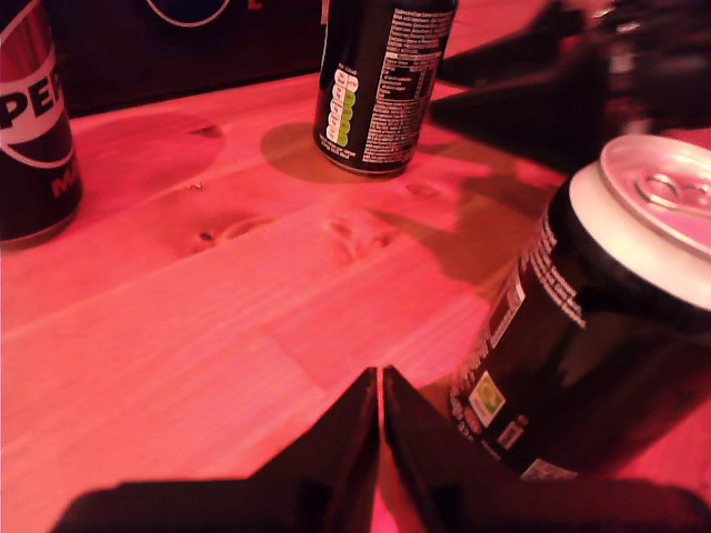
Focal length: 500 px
Distance between point (201,199) and point (640,167) please
Report lengths in cm. Return JSON. Answer: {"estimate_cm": 20.5}
Give me the depth of point (307,17). Report lengths in cm. Return JSON. Answer: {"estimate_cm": 35.5}
Tell me how far into the scene point (632,368) sits, measured from the camera. Report lengths in cm. Return JSON. Answer: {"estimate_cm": 12.3}
